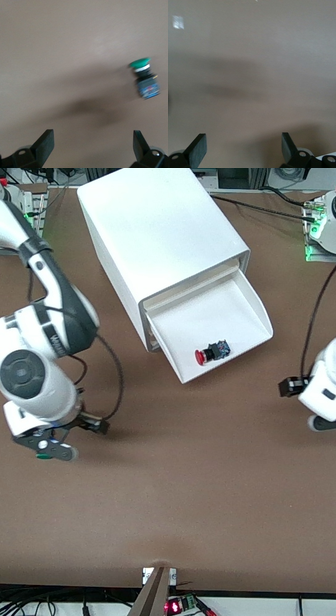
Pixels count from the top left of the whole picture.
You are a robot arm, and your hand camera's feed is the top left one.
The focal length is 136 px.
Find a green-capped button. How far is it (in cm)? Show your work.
Position in the image: (145, 78)
Opposite edges: (138, 59), (152, 96)
Size in pixels = sqrt((152 - 138)^2 + (96 - 59)^2) = 40 px
Actual size: about 8.1 cm
Distance from the camera = focal length * actual size / size in pixels = 136 * 8.1 / 40 = 27.5 cm
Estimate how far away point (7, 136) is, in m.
0.32
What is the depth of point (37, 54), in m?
0.29
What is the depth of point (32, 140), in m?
0.32
